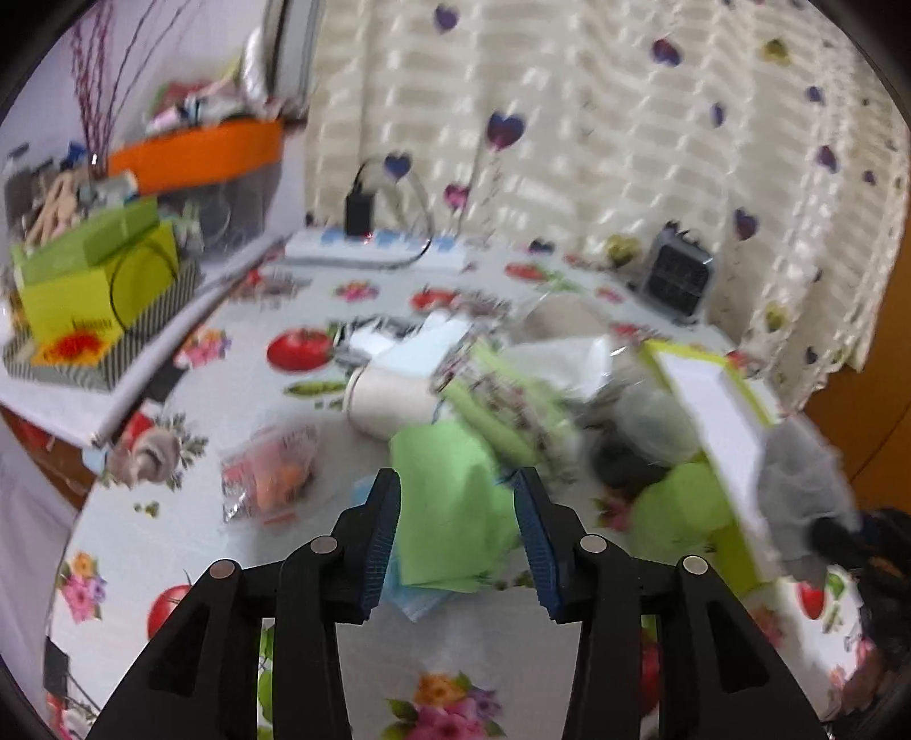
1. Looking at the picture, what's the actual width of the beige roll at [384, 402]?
4.3 centimetres
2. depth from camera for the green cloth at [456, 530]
15.1 centimetres
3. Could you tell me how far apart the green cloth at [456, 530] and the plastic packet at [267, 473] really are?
11.5 centimetres
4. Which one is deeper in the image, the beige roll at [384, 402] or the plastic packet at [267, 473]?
the beige roll
